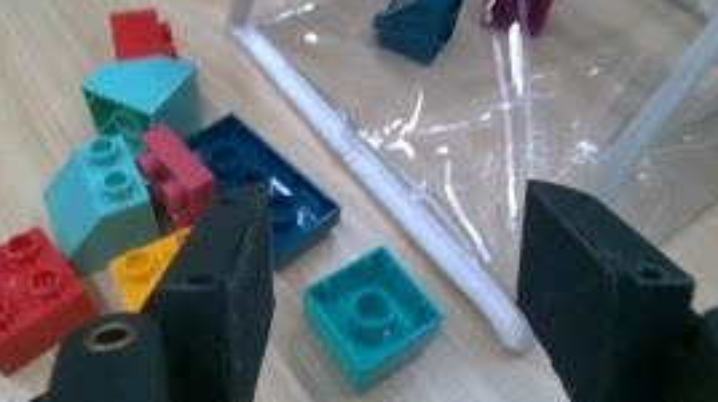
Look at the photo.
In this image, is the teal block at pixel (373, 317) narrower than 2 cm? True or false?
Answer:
False
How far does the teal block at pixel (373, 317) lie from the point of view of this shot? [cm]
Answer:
18.4
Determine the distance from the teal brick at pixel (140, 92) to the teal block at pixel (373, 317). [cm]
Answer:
11.7
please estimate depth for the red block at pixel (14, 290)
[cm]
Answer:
17.5
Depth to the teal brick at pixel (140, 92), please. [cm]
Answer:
21.4
